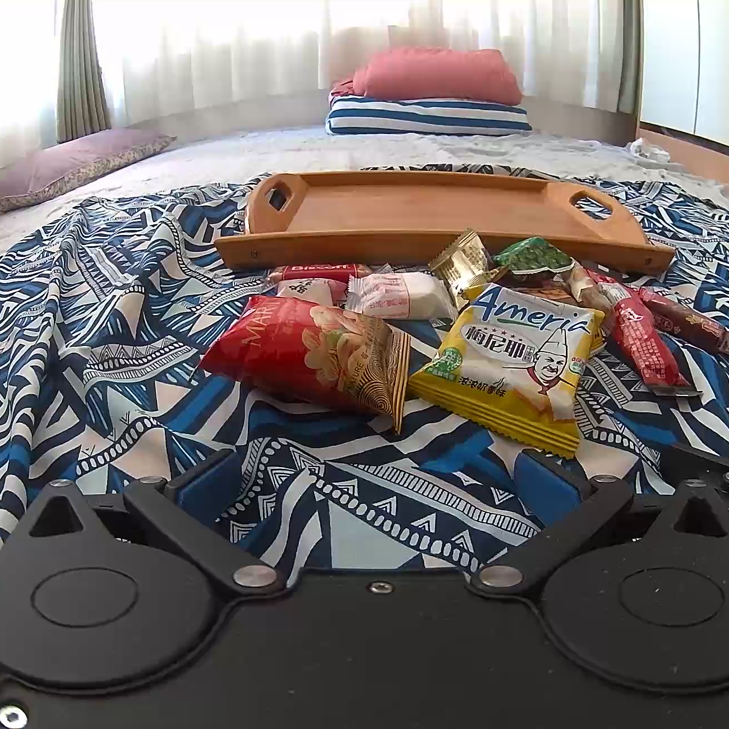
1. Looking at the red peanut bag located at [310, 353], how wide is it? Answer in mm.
41
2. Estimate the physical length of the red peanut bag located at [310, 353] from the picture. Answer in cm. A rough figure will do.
8
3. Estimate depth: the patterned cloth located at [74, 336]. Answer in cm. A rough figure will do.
21
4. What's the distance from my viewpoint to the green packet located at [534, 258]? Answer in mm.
250
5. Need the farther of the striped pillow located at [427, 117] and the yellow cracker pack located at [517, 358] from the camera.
striped pillow
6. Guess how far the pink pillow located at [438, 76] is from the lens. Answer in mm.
1104
